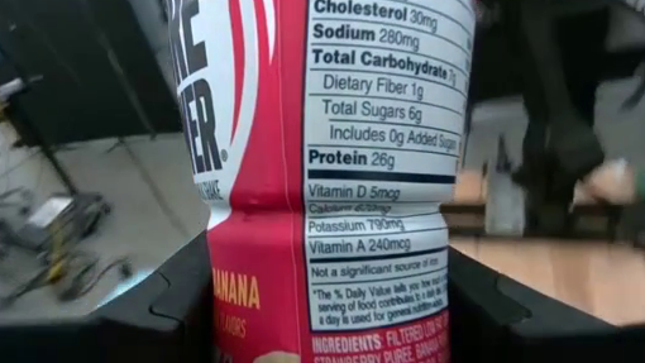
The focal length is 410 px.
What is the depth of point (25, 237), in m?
2.655
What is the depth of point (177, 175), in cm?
311.5
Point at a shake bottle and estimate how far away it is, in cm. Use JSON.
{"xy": [254, 333], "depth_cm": 6.5}
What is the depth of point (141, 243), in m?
2.451
